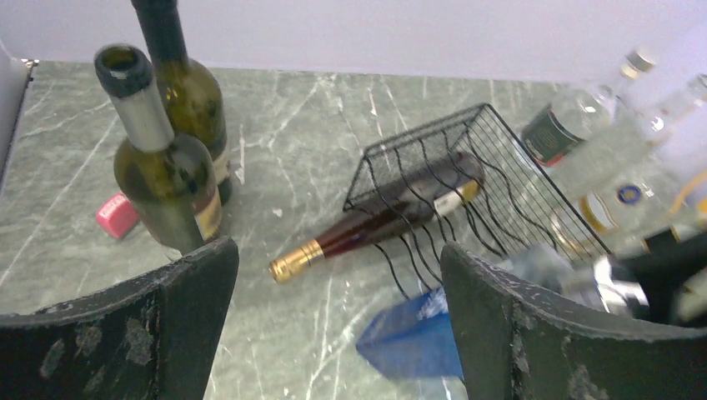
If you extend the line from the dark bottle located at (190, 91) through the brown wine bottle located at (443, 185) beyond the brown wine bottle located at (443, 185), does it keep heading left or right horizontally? Right
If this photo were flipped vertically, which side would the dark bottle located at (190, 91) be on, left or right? Left
